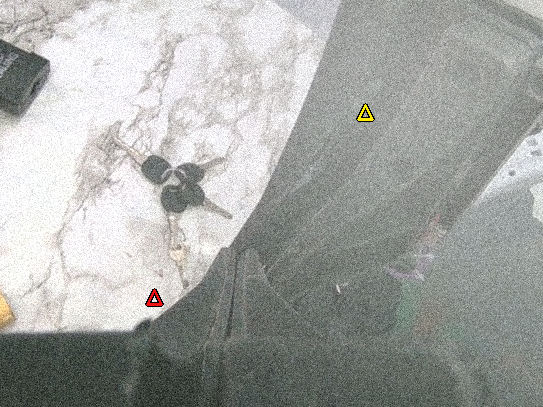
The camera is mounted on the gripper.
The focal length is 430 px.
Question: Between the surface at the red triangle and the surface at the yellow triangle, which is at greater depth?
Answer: the surface at the red triangle

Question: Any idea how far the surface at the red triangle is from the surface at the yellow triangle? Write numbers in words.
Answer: two hundred eighty-eight millimetres

